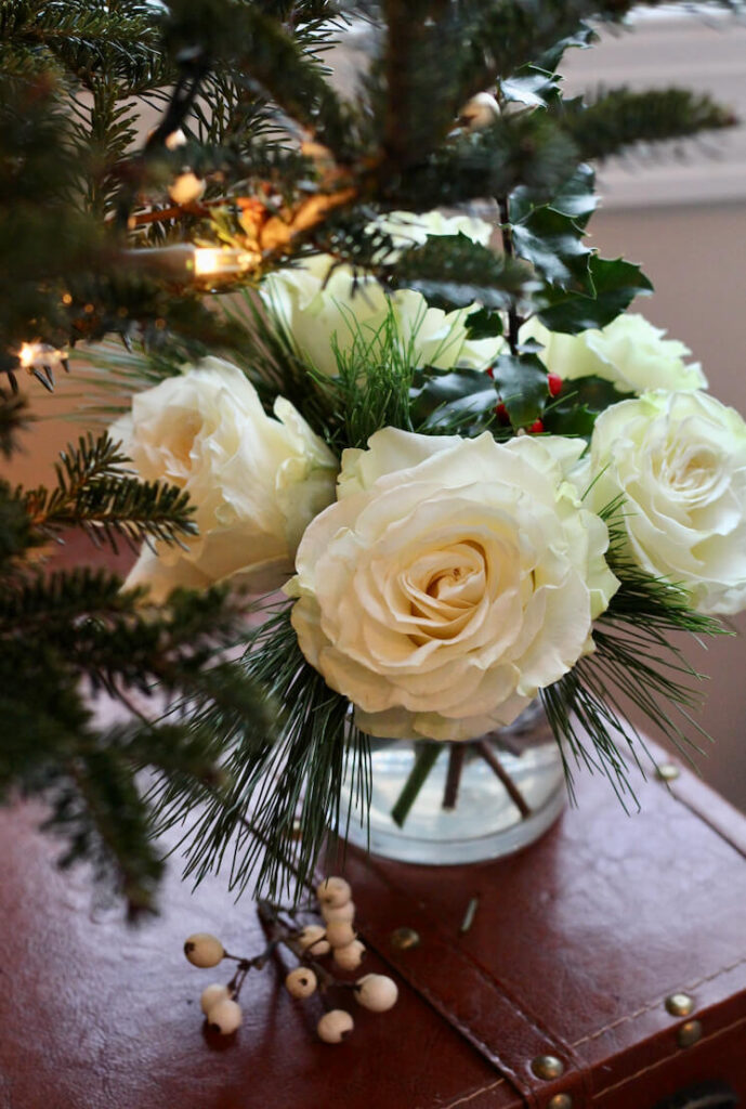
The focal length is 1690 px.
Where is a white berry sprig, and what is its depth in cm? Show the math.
Location: (306, 964)
Endpoints: (193, 964), (390, 979)
Span in pixels = sqrt((390 - 193)^2 + (979 - 964)^2) = 198 px
Real span: about 6.8 cm
Distance = focal length * real span / span in pixels = 1690 * 6.8 / 198 = 58.0 cm
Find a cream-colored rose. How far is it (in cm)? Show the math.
Location: (449, 582)
Endpoints: (332, 688), (581, 448)
Span in pixels = sqrt((581 - 332)^2 + (688 - 448)^2) = 346 px
Real span: about 10.2 cm
Distance = focal length * real span / span in pixels = 1690 * 10.2 / 346 = 49.8 cm
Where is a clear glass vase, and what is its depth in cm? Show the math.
Location: (460, 794)
Endpoints: (340, 825), (562, 770)
Span in pixels = sqrt((562 - 340)^2 + (825 - 770)^2) = 229 px
Real span: about 8.8 cm
Distance = focal length * real span / span in pixels = 1690 * 8.8 / 229 = 64.9 cm
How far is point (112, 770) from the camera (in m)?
0.352
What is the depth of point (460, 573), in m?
0.504
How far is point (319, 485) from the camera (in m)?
0.544
